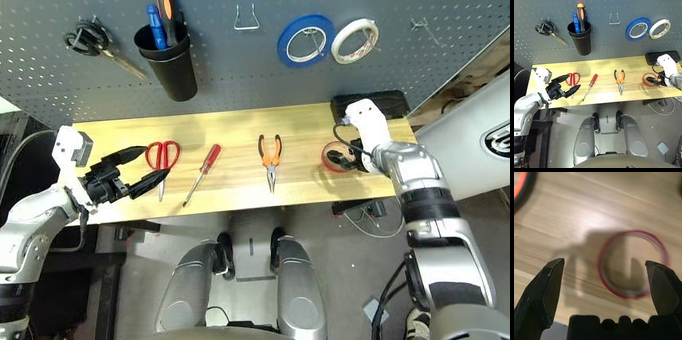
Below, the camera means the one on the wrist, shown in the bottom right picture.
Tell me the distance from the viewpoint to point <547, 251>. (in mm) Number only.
192
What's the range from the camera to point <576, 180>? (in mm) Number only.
182
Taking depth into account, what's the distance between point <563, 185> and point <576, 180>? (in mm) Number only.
18
